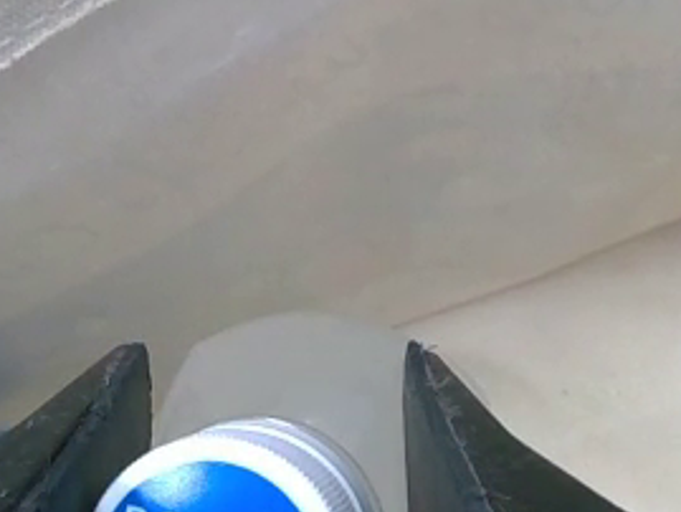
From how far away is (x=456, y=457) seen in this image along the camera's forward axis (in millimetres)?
115

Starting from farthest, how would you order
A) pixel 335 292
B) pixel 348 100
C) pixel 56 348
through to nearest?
pixel 335 292 > pixel 56 348 > pixel 348 100

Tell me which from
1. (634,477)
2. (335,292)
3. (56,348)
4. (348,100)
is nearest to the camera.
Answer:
(348,100)

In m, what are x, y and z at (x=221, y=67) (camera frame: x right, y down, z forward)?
(-0.020, -0.032, 0.170)

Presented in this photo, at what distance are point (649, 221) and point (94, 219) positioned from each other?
216mm

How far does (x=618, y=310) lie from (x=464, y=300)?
55 mm

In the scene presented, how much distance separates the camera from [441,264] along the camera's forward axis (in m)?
0.317

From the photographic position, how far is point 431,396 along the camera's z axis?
139 mm

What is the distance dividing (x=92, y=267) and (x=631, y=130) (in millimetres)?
134

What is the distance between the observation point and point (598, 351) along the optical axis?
0.357 meters

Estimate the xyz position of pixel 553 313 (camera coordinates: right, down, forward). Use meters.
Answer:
(0.076, 0.020, 0.360)

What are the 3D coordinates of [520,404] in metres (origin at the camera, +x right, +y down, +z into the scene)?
(0.063, 0.052, 0.355)

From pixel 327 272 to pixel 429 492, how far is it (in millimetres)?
166

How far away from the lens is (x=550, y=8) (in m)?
0.192

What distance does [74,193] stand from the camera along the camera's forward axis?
0.574 feet

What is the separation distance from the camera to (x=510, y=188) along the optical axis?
0.271 meters

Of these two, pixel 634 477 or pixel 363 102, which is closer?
pixel 363 102

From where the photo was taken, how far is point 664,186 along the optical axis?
299mm

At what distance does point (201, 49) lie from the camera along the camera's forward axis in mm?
163

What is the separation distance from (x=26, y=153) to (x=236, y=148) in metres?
0.048

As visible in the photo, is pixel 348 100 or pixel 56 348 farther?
pixel 56 348

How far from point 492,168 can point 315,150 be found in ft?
0.199
